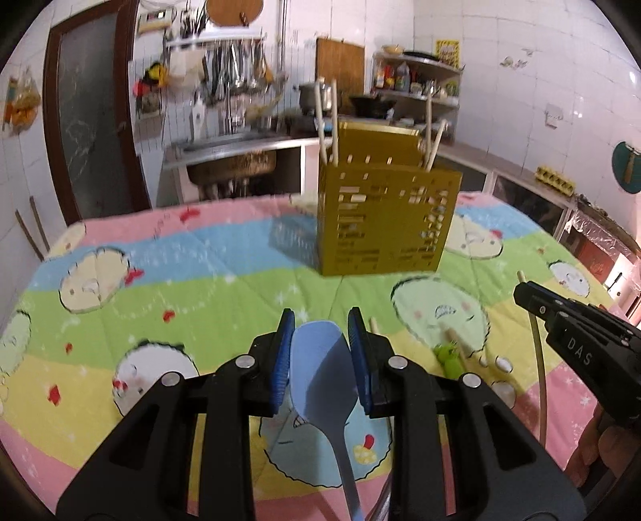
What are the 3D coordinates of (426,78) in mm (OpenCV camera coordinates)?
(882, -1475, 1535)

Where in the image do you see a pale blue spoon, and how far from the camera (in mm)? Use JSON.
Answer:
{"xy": [317, 361], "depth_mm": 107}

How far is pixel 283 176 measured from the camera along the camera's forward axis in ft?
4.182

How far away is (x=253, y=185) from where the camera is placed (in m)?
1.435

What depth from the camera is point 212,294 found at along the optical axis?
248 millimetres

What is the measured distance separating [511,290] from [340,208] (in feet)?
0.828

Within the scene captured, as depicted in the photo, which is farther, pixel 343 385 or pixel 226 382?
pixel 343 385

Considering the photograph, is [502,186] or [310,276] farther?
[502,186]

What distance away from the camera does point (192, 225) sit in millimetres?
357

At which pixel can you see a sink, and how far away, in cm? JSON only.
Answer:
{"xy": [232, 160], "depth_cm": 98.1}

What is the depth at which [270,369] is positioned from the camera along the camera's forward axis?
0.071 metres

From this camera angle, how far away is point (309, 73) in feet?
4.433

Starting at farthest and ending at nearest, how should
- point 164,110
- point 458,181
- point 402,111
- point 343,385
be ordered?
1. point 402,111
2. point 164,110
3. point 458,181
4. point 343,385

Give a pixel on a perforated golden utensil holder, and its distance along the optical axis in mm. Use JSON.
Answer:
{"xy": [385, 217], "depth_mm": 249}

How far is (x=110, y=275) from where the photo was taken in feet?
0.831

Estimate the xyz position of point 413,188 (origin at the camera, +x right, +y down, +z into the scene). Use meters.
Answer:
(0.095, -0.068, 0.235)

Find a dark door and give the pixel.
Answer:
(92, 132)

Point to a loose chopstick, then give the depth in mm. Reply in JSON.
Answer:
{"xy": [457, 337], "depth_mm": 209}

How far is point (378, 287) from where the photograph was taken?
26.6 cm

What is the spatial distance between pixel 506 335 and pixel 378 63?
2.143 meters

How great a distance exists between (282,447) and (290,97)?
1708 mm

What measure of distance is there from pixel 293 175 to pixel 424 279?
1.043 m
